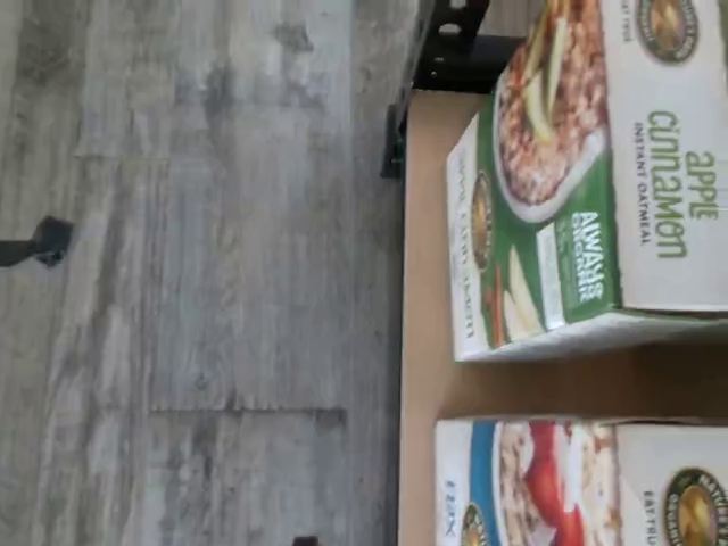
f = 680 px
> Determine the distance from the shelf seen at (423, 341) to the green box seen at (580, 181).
197 mm
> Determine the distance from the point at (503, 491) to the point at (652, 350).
184 mm
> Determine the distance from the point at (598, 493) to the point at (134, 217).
387 mm
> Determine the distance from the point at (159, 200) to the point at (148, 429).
160 mm
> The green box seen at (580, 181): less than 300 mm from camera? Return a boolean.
True
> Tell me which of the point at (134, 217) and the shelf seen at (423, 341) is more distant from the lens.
The point at (134, 217)
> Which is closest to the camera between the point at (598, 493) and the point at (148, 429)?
The point at (598, 493)
